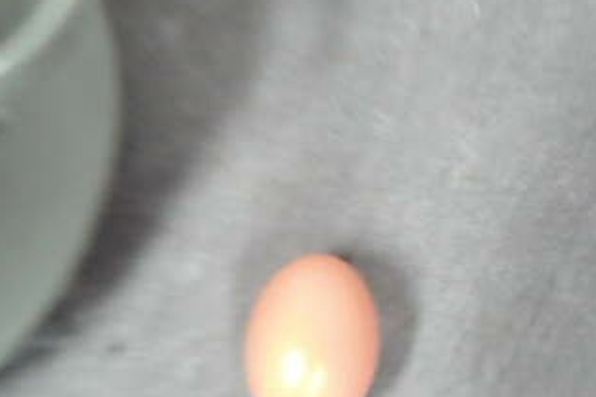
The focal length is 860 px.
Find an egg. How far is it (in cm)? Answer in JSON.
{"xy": [313, 344], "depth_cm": 26.8}
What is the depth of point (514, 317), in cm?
29.0
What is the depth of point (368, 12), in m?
0.34
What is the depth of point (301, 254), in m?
0.32
